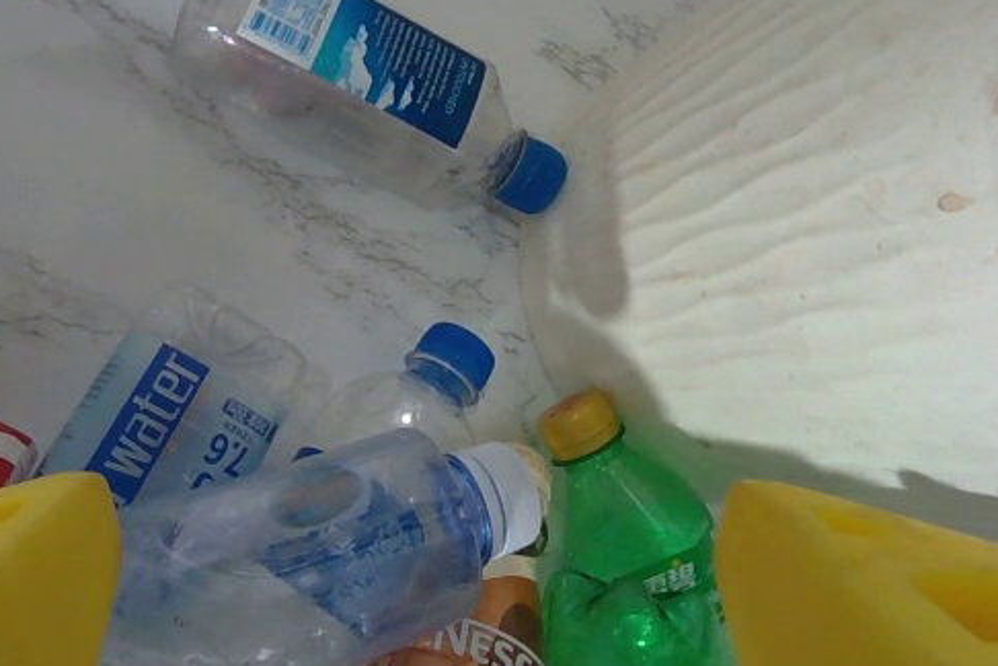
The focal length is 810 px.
<question>With a left-right mirroring error, which side of the gripper would the green bottle @ 639,654 show up on in the camera image, left or right?</question>
<answer>left</answer>
<question>With y growing downward, would a filter keeping objects whose y is greater than the y of the small bottle @ 282,46 keep the green bottle @ 639,654?</question>
<answer>yes</answer>
<question>Suppose the white cap @ 506,484 stays put and the small bottle @ 282,46 gets nudged away from it. Seen from the camera, does the small bottle @ 282,46 slide left or right?</question>
<answer>left</answer>
<question>Quick one: tapping the white cap @ 506,484 to move it nearer the small bottle @ 282,46. left or right side, as seen in the image?</question>
<answer>right</answer>
<question>If detections are sorted by top-left-origin y in descending order, which comes first, the small bottle @ 282,46 or the green bottle @ 639,654?</question>
<answer>the green bottle</answer>
